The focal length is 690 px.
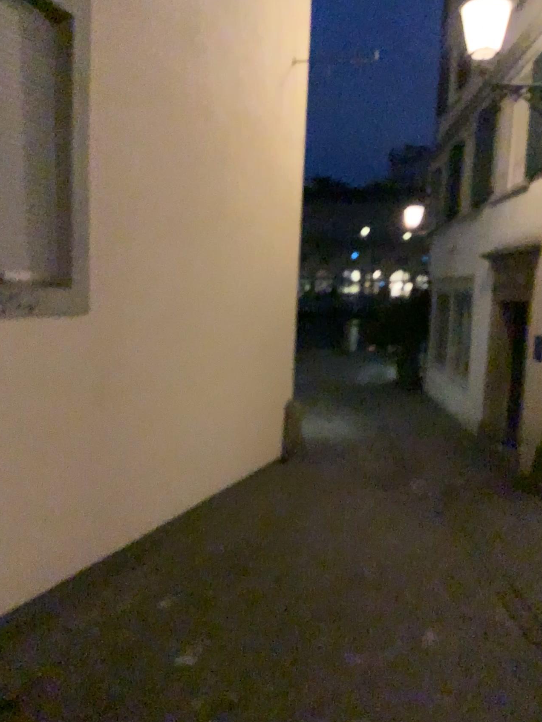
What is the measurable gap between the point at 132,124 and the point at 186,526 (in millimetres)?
2684

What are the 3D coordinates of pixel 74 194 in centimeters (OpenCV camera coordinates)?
(-97, -82, 341)

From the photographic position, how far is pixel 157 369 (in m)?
4.43

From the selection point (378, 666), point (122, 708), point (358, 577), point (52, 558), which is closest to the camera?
point (122, 708)

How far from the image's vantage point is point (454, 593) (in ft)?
13.0

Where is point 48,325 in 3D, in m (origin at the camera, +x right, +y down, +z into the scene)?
(-1.05, -0.17, 3.24)

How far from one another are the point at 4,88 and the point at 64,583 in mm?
2427

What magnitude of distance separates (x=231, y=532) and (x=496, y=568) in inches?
70.8

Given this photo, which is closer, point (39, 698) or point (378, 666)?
point (39, 698)

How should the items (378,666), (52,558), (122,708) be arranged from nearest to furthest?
(122,708) < (378,666) < (52,558)

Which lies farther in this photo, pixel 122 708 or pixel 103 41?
pixel 103 41

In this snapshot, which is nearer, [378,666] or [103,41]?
[378,666]

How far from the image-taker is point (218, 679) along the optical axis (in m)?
2.76

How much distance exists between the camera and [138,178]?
4.01 meters

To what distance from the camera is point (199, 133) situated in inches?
190

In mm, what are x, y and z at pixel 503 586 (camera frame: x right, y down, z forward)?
(1399, 1366, 4111)

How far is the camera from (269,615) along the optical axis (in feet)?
11.3

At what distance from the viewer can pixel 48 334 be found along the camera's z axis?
3.25m

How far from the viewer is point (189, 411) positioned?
197 inches

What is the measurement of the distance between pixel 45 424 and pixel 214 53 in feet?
10.3

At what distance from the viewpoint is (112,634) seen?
10.2 feet

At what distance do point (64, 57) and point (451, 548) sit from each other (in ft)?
12.8

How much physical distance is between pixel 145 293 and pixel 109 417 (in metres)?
0.81
